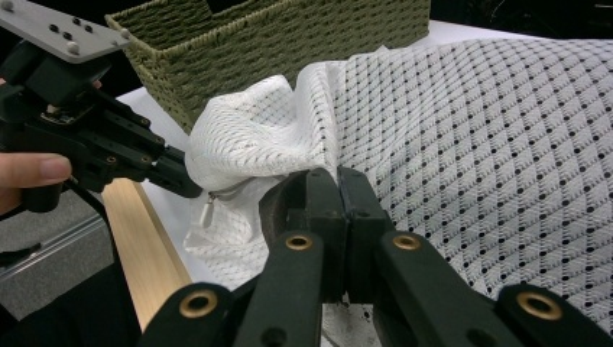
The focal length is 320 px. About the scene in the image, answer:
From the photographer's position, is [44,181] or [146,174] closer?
[44,181]

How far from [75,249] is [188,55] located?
125.6cm

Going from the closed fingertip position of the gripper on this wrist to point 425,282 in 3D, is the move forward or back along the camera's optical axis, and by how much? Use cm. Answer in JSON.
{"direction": "back", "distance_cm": 5.5}

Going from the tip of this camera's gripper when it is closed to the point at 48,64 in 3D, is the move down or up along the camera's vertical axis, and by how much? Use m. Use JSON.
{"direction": "up", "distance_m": 0.068}

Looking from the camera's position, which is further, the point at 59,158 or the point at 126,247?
the point at 126,247

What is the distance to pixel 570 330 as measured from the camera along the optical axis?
4.9 centimetres

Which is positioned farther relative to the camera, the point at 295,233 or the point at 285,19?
the point at 285,19

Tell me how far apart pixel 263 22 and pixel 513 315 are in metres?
0.321

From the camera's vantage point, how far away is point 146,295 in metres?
0.256

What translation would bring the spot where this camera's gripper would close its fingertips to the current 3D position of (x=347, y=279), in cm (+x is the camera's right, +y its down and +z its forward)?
(0.2, 2.1, -3.1)

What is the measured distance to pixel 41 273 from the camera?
113.4 cm

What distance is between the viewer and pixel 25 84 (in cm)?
18.7

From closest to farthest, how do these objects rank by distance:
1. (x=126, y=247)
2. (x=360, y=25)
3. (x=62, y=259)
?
(x=126, y=247), (x=360, y=25), (x=62, y=259)

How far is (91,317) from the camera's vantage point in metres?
0.342

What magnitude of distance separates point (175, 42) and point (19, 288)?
3.874 feet

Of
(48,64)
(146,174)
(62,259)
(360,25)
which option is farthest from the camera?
(62,259)

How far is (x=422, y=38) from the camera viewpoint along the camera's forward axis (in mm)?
472

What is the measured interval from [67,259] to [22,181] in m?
1.252

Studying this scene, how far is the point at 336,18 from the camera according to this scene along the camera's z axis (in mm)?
362

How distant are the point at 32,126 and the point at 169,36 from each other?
14.34 inches

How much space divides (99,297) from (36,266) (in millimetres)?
1127

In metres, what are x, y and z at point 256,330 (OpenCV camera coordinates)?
(-0.007, 0.024, 0.048)

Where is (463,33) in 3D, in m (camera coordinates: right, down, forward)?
(0.233, -0.206, 0.462)

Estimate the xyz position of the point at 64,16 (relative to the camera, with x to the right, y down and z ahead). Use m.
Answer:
(-0.144, -0.093, 0.186)

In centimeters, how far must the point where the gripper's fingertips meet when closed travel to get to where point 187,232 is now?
20.4

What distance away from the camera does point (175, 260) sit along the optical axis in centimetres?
27.3

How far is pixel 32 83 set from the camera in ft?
0.595
